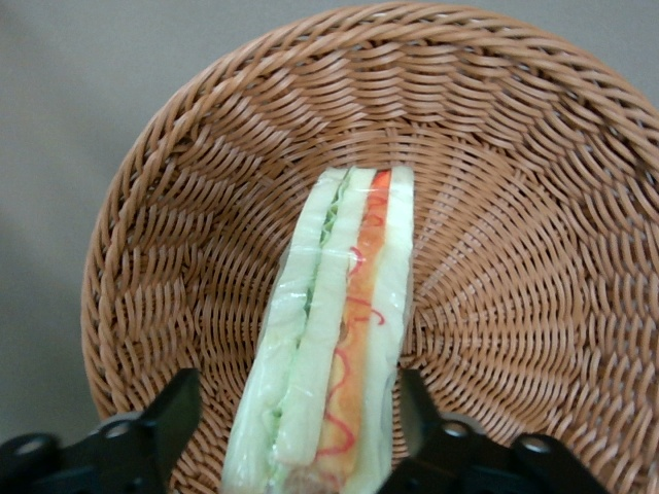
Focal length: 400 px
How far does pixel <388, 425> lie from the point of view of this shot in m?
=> 0.131
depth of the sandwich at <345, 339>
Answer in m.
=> 0.137
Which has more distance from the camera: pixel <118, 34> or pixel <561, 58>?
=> pixel <118, 34>
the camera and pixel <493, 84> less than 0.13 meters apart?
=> no
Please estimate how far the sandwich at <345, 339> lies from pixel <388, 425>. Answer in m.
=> 0.031
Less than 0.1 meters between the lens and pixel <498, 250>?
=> no
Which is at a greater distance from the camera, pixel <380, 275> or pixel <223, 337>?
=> pixel <223, 337>
